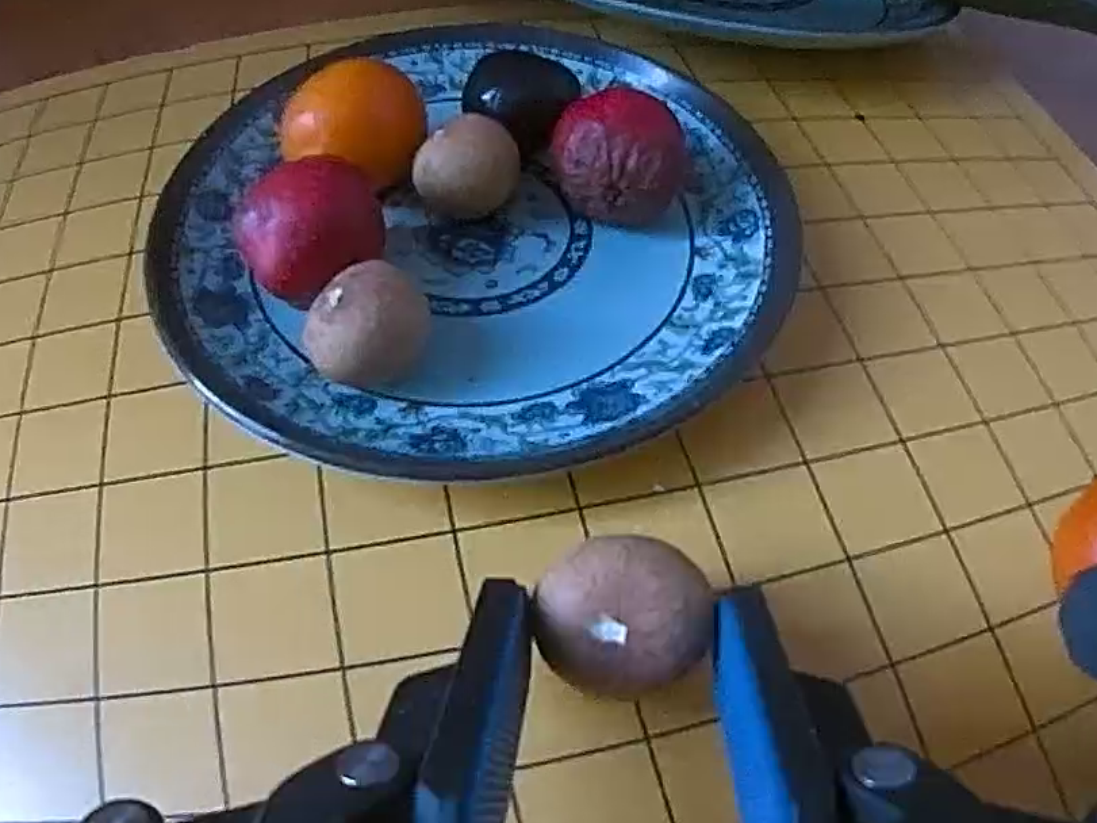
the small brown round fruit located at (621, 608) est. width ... 2.6 cm.
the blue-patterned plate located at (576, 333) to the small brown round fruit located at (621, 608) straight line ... 7.5 cm.
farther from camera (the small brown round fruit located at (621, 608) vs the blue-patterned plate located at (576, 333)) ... The blue-patterned plate.
